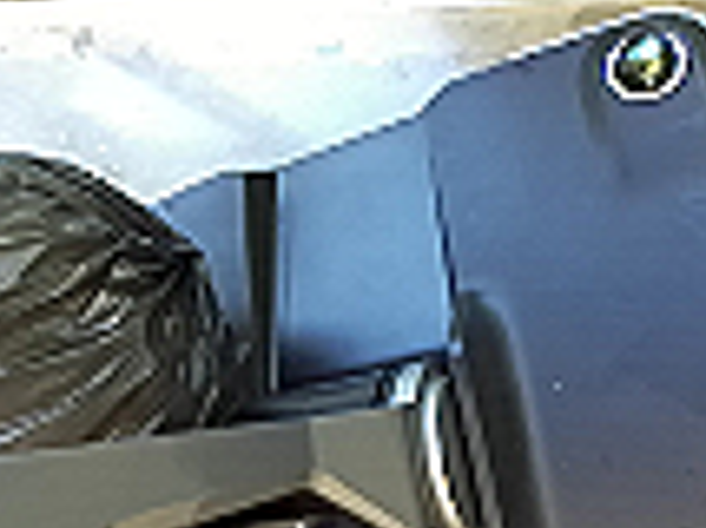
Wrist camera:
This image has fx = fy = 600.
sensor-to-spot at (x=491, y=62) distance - 763 mm
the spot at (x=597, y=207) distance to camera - 417 mm
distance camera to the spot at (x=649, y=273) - 392 mm
